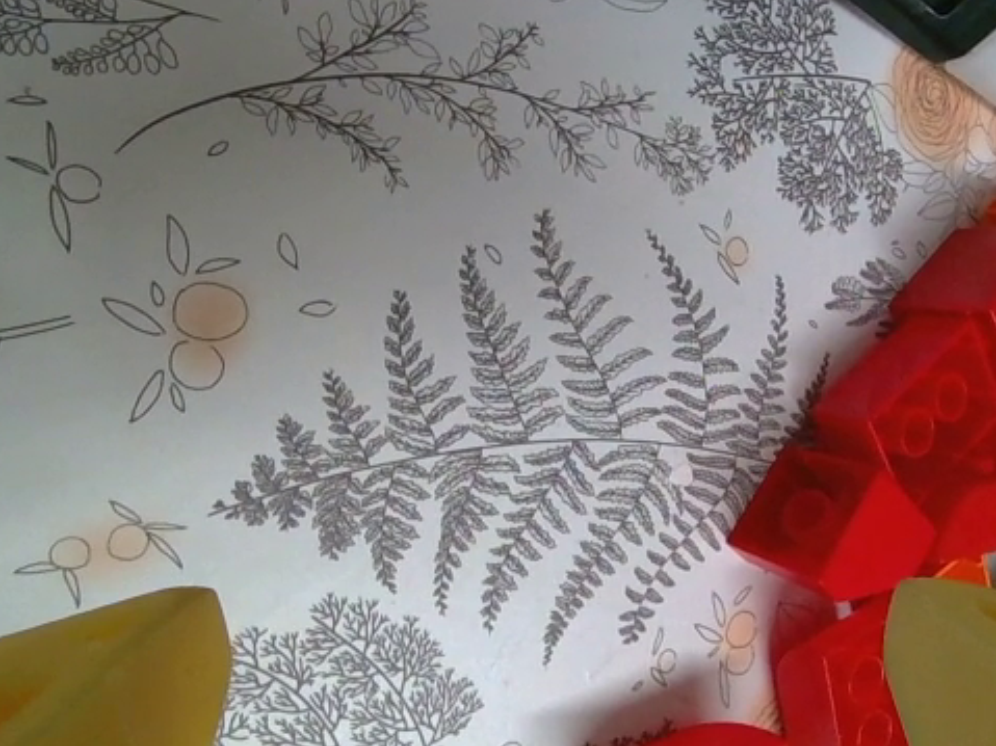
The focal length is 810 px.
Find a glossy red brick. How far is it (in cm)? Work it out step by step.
Location: (832, 520)
Edge pixels: (808, 587), (869, 464)
Apparent span = √((869 − 808)² + (587 − 464)²) = 137 px
Physical span ≈ 3.3 cm
Depth = focal length × physical span ÷ apparent span = 810 × 3.3 ÷ 137 = 19.5 cm
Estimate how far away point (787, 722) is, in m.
0.215
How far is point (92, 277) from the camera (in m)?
0.139
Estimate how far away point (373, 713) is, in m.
0.167
